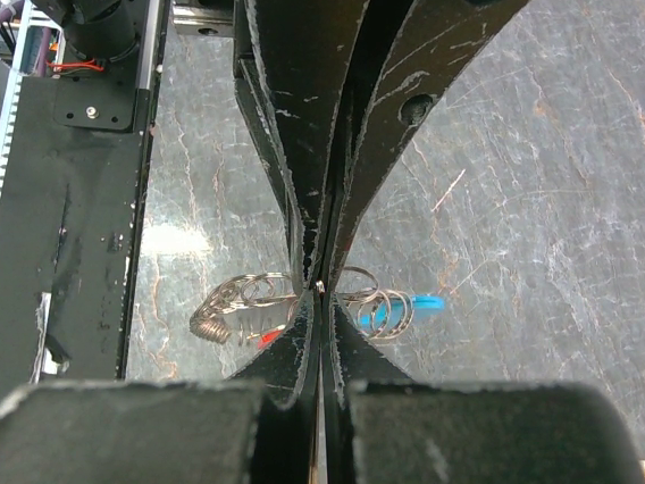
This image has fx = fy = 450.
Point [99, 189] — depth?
Approximately 41.7 cm.
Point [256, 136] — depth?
Approximately 15.2 cm.
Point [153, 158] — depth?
Approximately 43.6 cm.
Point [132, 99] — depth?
Approximately 43.7 cm.
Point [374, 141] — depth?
Approximately 10.6 cm.
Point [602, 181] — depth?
Approximately 52.2 cm.
